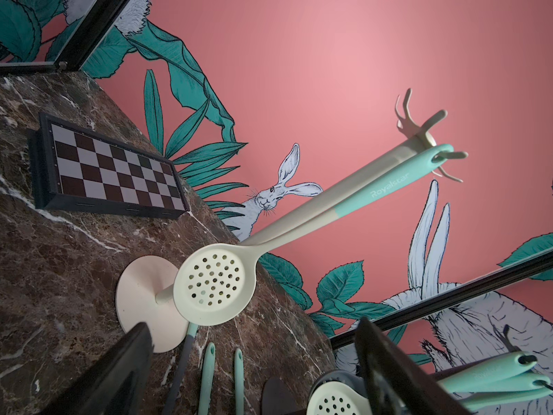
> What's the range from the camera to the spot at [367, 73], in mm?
Estimated at 549 millimeters.
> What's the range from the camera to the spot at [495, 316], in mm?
I'd estimate 818 millimeters.
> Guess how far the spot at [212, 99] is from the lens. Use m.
Roughly 0.538 meters.
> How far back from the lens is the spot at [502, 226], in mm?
The spot at [502, 226] sits about 791 millimeters away.
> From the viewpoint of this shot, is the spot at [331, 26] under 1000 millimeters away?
yes
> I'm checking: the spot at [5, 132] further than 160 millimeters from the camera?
yes
